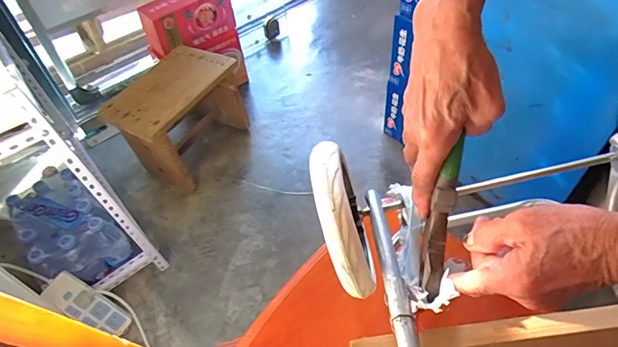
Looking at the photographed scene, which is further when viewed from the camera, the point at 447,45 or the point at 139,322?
the point at 139,322

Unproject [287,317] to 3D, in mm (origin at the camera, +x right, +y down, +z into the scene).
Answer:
(-27, 183, 529)

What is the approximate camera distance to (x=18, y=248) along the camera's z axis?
1198mm

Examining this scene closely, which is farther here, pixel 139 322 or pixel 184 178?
pixel 184 178

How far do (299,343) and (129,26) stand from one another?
209.8 centimetres

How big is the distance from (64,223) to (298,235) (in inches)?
21.95

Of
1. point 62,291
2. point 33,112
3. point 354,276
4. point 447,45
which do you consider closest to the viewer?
point 447,45

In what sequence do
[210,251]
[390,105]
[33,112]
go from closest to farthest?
[33,112] → [210,251] → [390,105]

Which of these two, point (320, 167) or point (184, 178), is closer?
point (320, 167)

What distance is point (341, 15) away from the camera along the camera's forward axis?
1.76 metres

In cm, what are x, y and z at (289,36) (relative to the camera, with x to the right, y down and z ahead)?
(-7.8, -55.7, 168.7)

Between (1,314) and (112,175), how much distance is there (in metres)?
1.13

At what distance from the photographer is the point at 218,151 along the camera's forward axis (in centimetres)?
136.1

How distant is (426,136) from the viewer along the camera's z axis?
0.30 meters

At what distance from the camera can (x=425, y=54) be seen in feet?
0.97

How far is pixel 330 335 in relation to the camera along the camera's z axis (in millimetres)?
511

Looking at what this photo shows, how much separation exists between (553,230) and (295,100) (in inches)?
49.78

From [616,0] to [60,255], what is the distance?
1.15m

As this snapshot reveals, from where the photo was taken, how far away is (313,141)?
1.42 meters

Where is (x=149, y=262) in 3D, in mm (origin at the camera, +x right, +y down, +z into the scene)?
(-389, 217, 1016)

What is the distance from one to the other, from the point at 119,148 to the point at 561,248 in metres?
1.34

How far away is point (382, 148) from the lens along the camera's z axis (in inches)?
50.82

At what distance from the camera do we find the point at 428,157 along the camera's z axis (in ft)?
1.02
